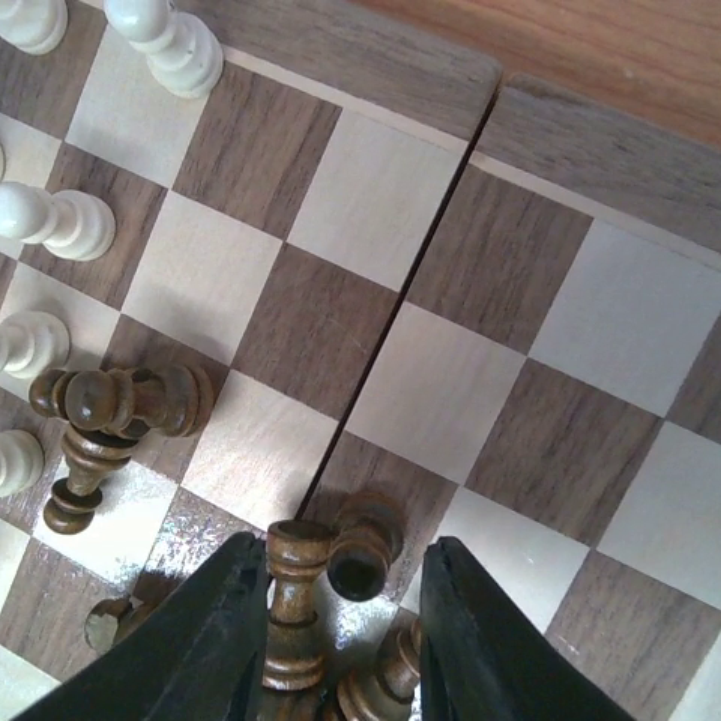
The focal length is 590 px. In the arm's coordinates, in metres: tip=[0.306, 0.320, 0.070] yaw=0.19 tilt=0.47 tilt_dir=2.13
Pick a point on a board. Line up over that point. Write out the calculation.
Board: at (451, 314)
Going straight down, the gripper lands at: (367, 523)
Error right in the picture ≈ 0.016 m
Error up in the picture ≈ 0.040 m
Picture right, in the arm's axes = (cos(yaw), sin(yaw)) = (cos(0.19), sin(0.19)) = (0.982, 0.189)
Picture up, in the arm's axes = (-sin(yaw), cos(yaw)) = (-0.189, 0.982)
Move = error right · picture right + error up · picture up = 0.016 · (0.982, 0.189) + 0.040 · (-0.189, 0.982) = (0.008, 0.042) m
New position = tip + move = (0.306, 0.320) + (0.008, 0.042) = (0.314, 0.362) m
Distance to move = √(0.008² + 0.042²) = 0.043 m
Lined up already (within 0.02 m)? 0.043 ≥ 0.02, so no
